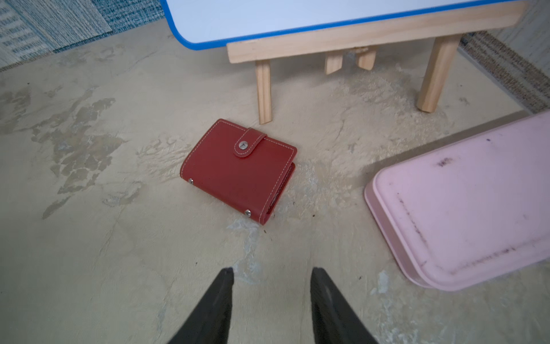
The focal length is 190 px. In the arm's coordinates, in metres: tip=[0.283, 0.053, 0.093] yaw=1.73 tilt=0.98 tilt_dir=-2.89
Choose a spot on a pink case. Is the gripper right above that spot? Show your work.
Pink case: pixel (459, 204)
Where the gripper would land: (285, 283)
Gap right in the image ≈ 0.136 m
Gap up in the image ≈ 0.049 m
Image right, in the arm's axes = (cos(yaw), sin(yaw)) = (cos(1.73), sin(1.73)) = (-0.159, 0.987)
Image up, in the arm's axes = (-sin(yaw), cos(yaw)) = (-0.987, -0.159)
Move = gap right × image right + gap up × image up = 0.136 × (-0.159, 0.987) + 0.049 × (-0.987, -0.159) = (-0.070, 0.126) m
Goal = tip + move = (0.283, 0.053) + (-0.070, 0.126) = (0.213, 0.179) m
Length of the move = √((-0.070)² + 0.126²) = 0.144 m
Lined up (within 0.02 m)? 0.144 ≥ 0.02, so no
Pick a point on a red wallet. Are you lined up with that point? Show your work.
Red wallet: pixel (239, 165)
Where the gripper would land: (285, 283)
Gap right in the image ≈ -0.043 m
Gap up in the image ≈ 0.099 m
Image right, in the arm's axes = (cos(yaw), sin(yaw)) = (cos(1.73), sin(1.73)) = (-0.159, 0.987)
Image up, in the arm's axes = (-sin(yaw), cos(yaw)) = (-0.987, -0.159)
Move = gap right × image right + gap up × image up = -0.043 × (-0.159, 0.987) + 0.099 × (-0.987, -0.159) = (-0.091, -0.058) m
Goal = tip + move = (0.283, 0.053) + (-0.091, -0.058) = (0.192, -0.005) m
Length of the move = √((-0.091)² + (-0.058)²) = 0.108 m
Lined up (within 0.02 m)? 0.108 ≥ 0.02, so no
